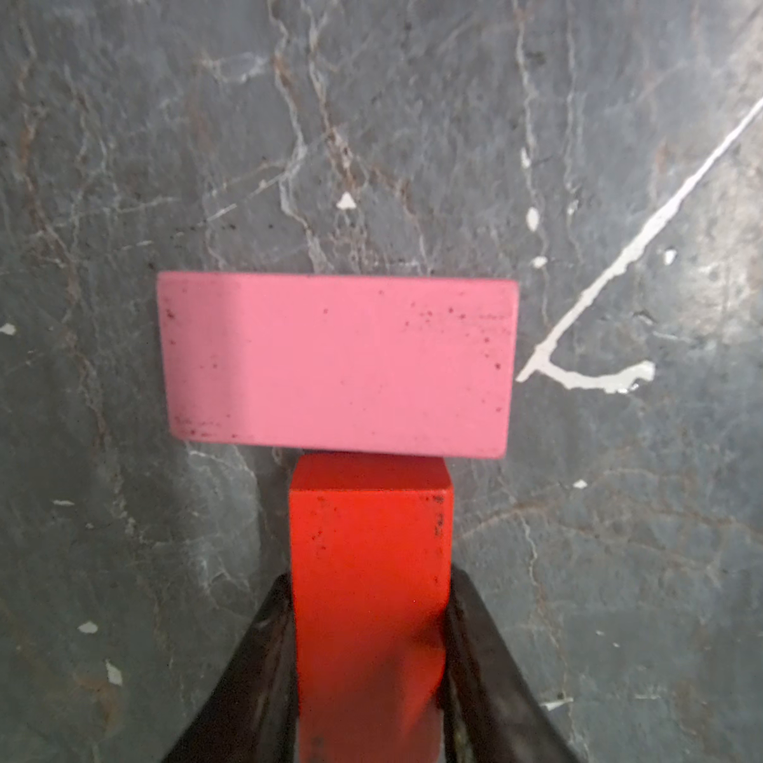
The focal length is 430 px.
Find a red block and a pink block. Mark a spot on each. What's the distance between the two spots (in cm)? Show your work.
Red block: pixel (368, 504), depth ≈ 7.4 cm
Pink block: pixel (300, 361), depth ≈ 7.3 cm
Gap across the image ≈ 2.6 cm
Depth gap = 7.4 - 7.3 = 0.1 cm
Straight-line distance = √(gap across the image² + depth gap²) = √(2.6² + 0.1²) = 2.6 cm
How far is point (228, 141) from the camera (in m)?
0.079
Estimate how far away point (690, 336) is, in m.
0.079
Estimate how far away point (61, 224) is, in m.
0.086
